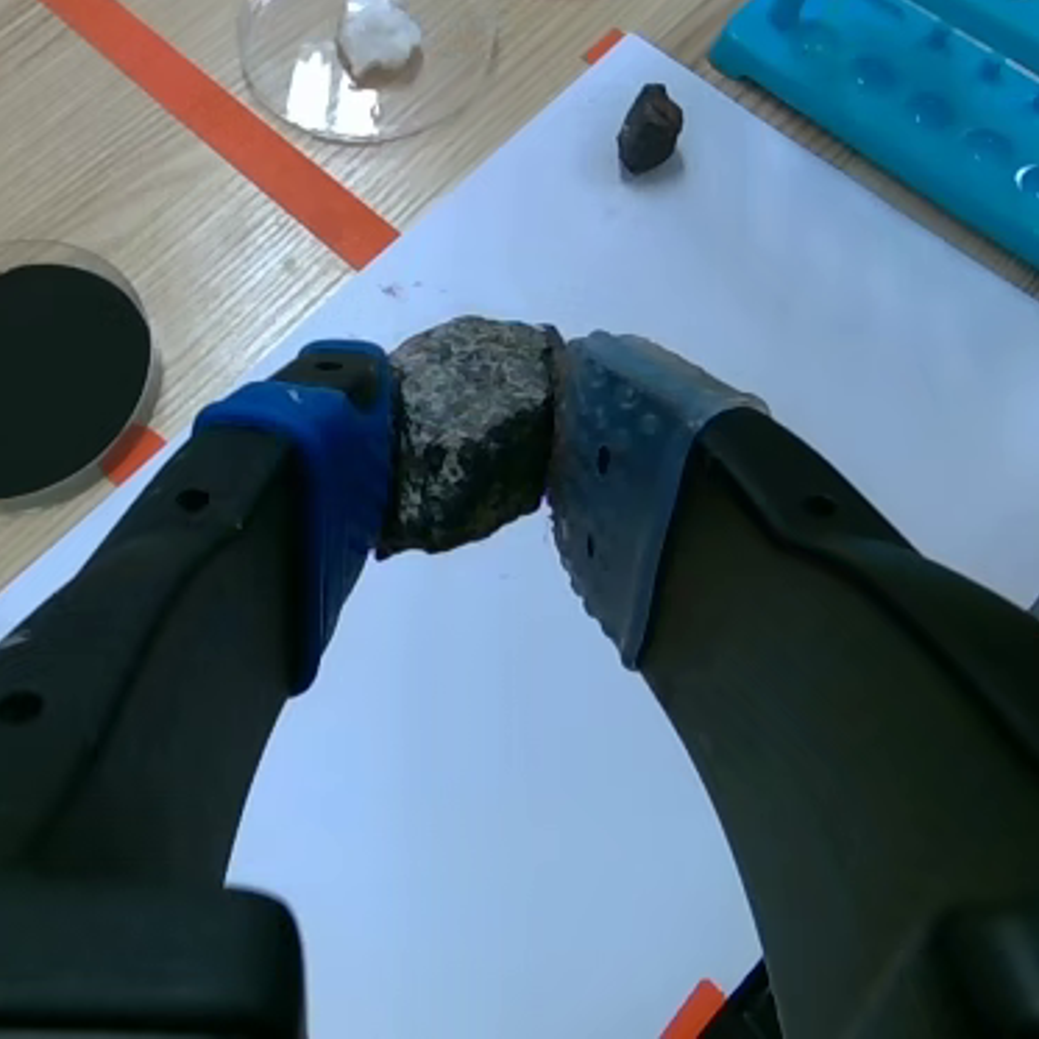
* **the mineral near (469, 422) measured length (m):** 0.030
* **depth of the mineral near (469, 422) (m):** 0.137
